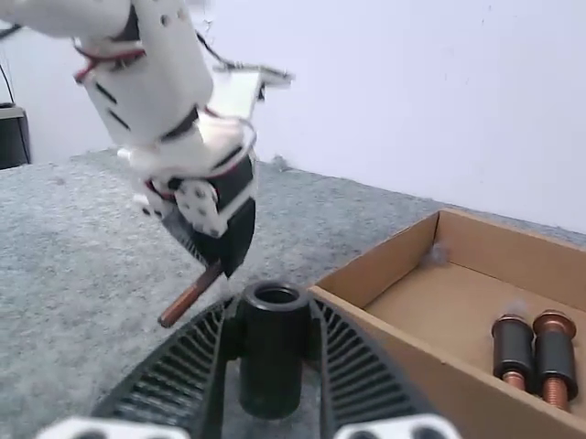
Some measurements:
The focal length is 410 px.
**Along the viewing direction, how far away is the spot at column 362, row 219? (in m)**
Looks like 0.415 m.

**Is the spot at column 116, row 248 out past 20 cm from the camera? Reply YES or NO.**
YES

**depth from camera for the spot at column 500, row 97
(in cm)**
The camera is 40.4 cm from the spot at column 500, row 97.

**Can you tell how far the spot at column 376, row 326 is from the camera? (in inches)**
It's about 7.3 in away.

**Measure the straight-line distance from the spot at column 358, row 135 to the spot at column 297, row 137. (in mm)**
Around 95 mm, point to point.

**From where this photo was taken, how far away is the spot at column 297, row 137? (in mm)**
The spot at column 297, row 137 sits about 564 mm away.

